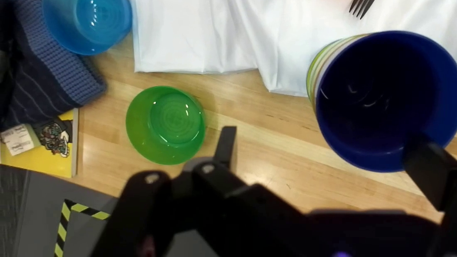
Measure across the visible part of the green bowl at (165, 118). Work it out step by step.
True size ≈ 11.9 cm
Edge pixels: (165, 86), (165, 164)
Size in the image = 164 − 86 = 78 px
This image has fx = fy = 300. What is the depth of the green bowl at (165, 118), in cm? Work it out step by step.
Depth = focal length × true size / size in the image = 300 × 11.9 / 78 = 45.8 cm
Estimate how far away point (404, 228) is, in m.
0.09
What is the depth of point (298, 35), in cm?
44.1
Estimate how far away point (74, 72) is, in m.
0.44
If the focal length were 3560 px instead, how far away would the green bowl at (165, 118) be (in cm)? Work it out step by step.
Depth = focal length × true size / size in the image = 3560 × 11.9 / 78 = 543.1 cm
